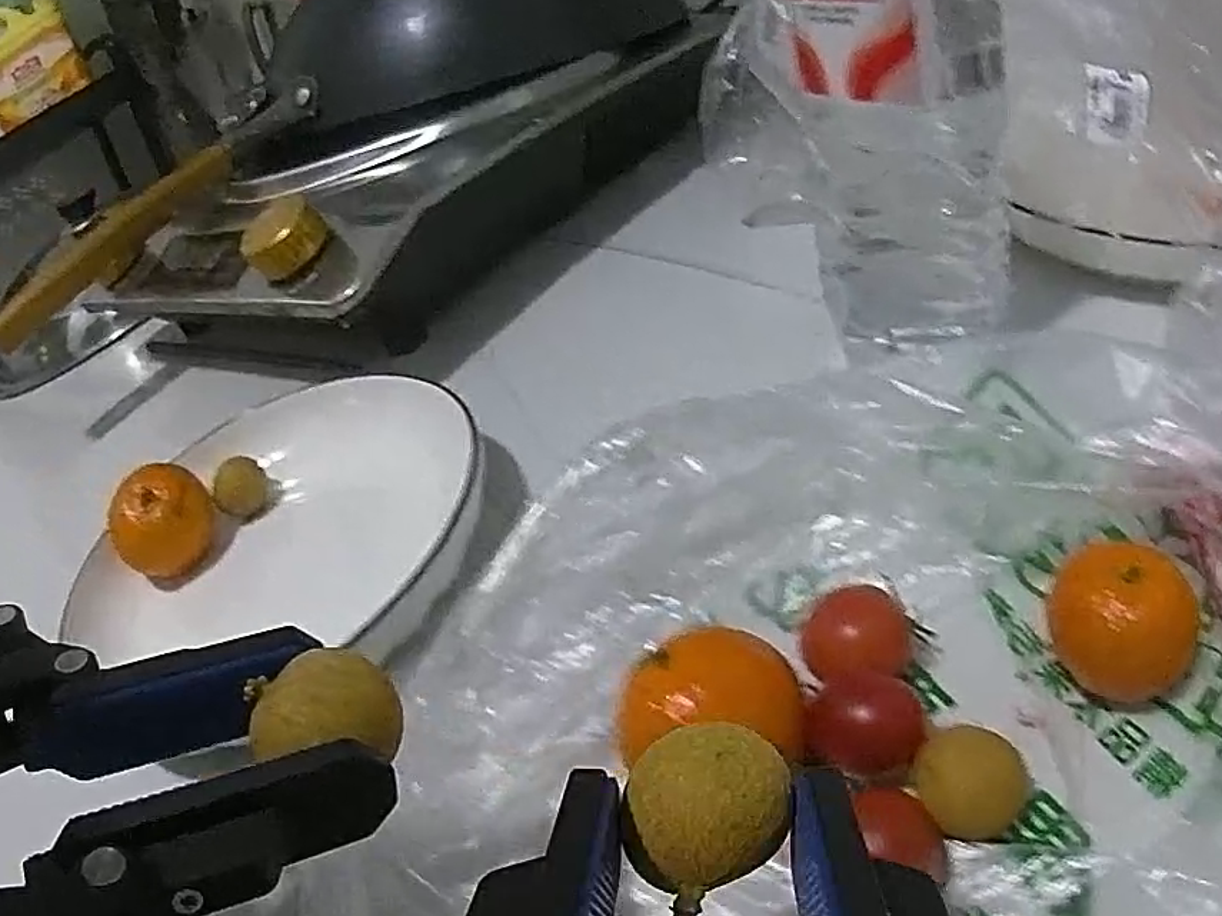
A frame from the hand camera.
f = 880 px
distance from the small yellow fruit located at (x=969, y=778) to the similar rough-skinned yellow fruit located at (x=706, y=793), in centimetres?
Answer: about 9 cm
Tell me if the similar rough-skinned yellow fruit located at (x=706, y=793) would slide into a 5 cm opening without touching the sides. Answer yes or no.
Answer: yes
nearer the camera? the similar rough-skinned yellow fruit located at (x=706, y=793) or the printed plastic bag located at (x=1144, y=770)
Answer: the similar rough-skinned yellow fruit
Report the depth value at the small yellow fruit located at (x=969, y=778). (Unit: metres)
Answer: about 0.18 m
